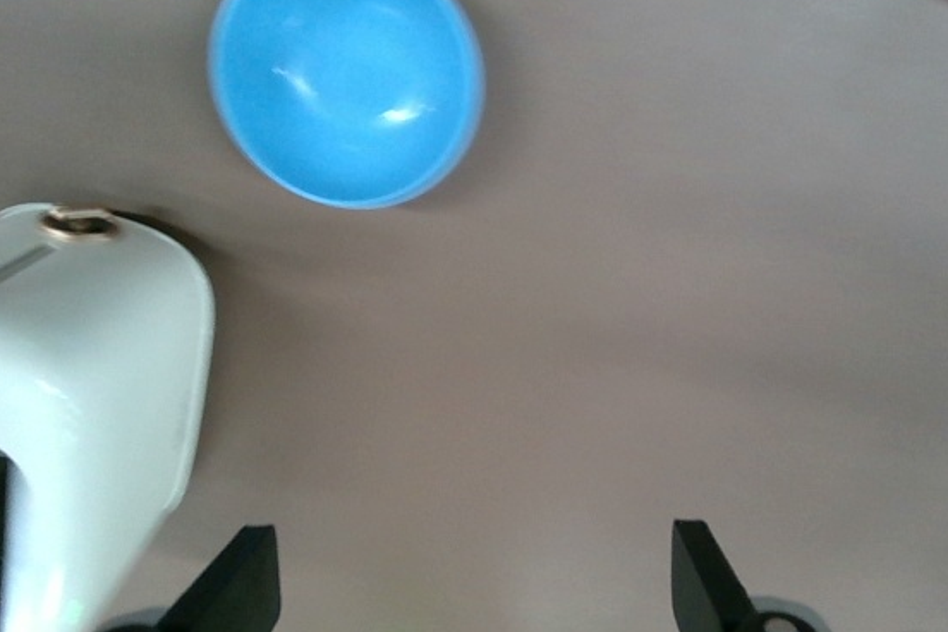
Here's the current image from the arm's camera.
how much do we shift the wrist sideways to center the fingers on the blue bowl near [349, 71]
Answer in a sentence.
The side-to-side move that centers the gripper on the blue bowl is 9.0 cm to the left.

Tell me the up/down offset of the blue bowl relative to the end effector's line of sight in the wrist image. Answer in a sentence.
Aligning the fingers with the blue bowl, as seen in the wrist camera, takes a vertical move of 16.6 cm up.

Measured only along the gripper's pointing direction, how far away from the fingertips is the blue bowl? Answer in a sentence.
To be level with the blue bowl, the gripper must still advance 23.9 cm.

